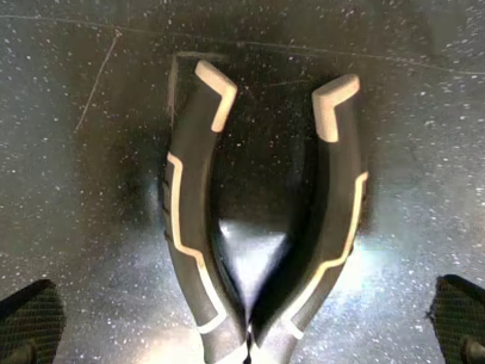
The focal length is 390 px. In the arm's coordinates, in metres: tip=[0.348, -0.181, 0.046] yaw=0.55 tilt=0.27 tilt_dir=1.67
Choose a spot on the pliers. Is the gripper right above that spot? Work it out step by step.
Pliers: pixel (290, 301)
Where the gripper would land: (233, 248)
Offset right in the picture ≈ 0.016 m
Offset up in the picture ≈ -0.011 m
Picture right, in the arm's axes = (cos(yaw), sin(yaw)) = (cos(0.55), sin(0.55)) = (0.853, 0.523)
Picture up, in the arm's axes = (-sin(yaw), cos(yaw)) = (-0.523, 0.853)
Move = offset right * picture right + offset up * picture up = 0.016 * (0.853, 0.523) + (-0.011) * (-0.523, 0.853) = (0.019, -0.001) m
Target = tip + move = (0.348, -0.181) + (0.019, -0.001) = (0.367, -0.182) m
Distance to move = sqrt(0.019^2 + (-0.001)^2) = 0.019 m
Lined up (within 0.02 m)? 0.019 < 0.02, so yes
